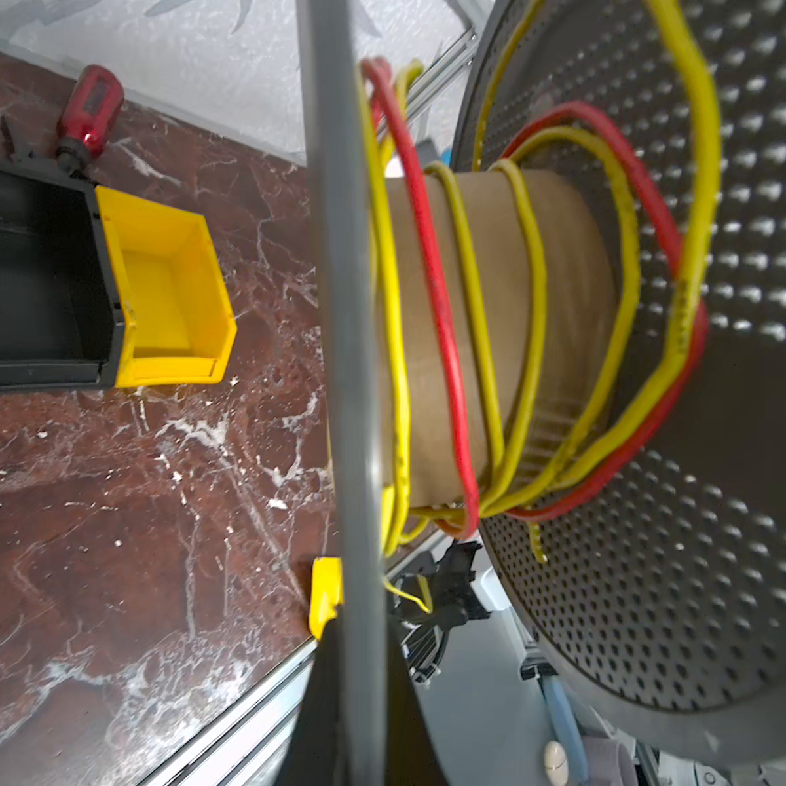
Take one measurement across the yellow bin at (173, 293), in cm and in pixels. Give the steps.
Actual size ≈ 18.1 cm
Edge pixels: (160, 205), (178, 382)
Size in pixels = √((178 − 160)² + (382 − 205)²) = 178 px
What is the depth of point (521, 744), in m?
0.758
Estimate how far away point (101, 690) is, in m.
0.367
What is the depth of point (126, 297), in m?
0.416
